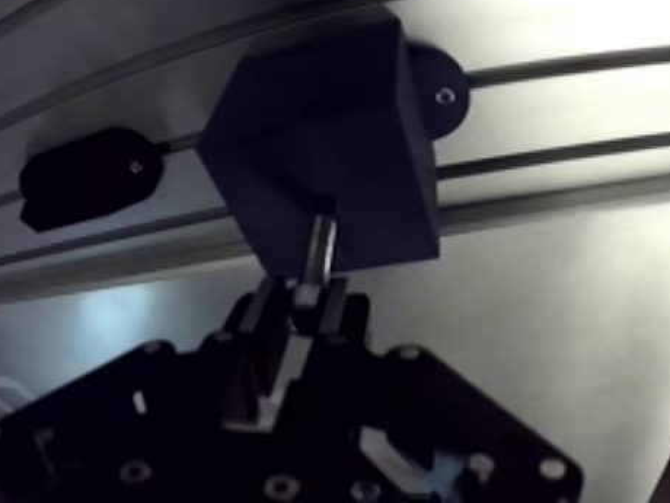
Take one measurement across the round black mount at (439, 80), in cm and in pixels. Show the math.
Physical size ≈ 3.9 cm
Opposite edges: (431, 45), (452, 130)
Size in pixels = √((452 - 431)² + (130 - 45)²) = 88 px
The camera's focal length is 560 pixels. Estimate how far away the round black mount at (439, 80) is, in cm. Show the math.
Distance = focal length · physical size / size in pixels = 560 · 3.9 / 88 = 24.8 cm
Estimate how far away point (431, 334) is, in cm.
36.5
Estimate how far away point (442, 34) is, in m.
0.23
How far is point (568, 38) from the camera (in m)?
0.23
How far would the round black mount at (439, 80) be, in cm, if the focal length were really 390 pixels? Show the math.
Distance = focal length · physical size / size in pixels = 390 · 3.9 / 88 = 17.3 cm
